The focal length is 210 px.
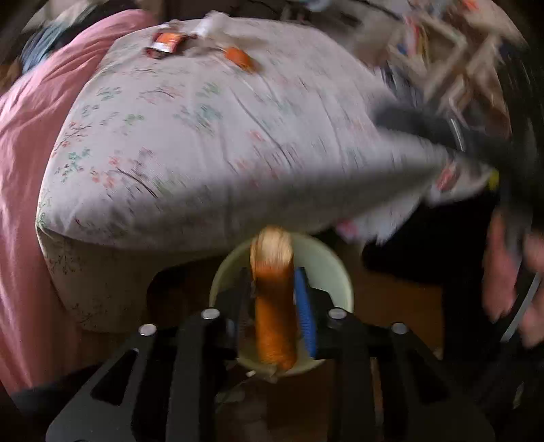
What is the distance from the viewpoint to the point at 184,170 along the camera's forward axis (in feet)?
0.45

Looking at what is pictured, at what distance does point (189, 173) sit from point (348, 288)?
28.2 cm

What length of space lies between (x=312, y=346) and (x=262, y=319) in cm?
4.5

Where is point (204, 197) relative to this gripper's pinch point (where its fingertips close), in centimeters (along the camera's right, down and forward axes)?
(-4.9, -5.3, 1.9)

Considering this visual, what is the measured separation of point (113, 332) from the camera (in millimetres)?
205

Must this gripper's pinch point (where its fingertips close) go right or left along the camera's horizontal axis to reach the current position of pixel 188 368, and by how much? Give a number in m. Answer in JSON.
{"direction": "left", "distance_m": 0.024}

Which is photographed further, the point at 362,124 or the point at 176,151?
the point at 362,124

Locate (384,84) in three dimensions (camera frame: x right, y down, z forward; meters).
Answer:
(0.210, -0.253, 0.282)

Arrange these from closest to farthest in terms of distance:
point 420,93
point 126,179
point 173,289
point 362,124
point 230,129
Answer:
point 126,179, point 230,129, point 362,124, point 173,289, point 420,93

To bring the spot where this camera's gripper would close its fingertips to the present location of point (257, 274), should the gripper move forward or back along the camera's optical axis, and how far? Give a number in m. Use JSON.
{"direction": "back", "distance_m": 0.020}

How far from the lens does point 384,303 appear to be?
46.0 centimetres

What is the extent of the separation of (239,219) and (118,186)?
0.12m

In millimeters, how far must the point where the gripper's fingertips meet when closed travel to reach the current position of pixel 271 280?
22

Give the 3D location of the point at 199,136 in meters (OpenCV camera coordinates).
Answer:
(-0.057, -0.068, 0.151)

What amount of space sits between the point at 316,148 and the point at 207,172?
0.09 meters

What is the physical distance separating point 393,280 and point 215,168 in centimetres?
54.9

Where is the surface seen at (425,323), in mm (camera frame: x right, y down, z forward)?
(474, 311, 455)

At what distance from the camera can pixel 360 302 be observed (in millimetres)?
452

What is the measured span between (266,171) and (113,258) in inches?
8.60

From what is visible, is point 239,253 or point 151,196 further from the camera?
point 239,253

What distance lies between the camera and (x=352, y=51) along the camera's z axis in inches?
26.31

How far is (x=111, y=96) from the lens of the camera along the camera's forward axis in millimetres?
160

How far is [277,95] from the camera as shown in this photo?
0.645ft

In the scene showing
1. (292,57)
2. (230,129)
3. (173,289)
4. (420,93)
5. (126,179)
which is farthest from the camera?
(420,93)

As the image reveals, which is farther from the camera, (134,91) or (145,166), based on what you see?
(134,91)

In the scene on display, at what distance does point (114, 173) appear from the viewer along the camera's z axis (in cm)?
12.3

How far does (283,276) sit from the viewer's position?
11.0cm
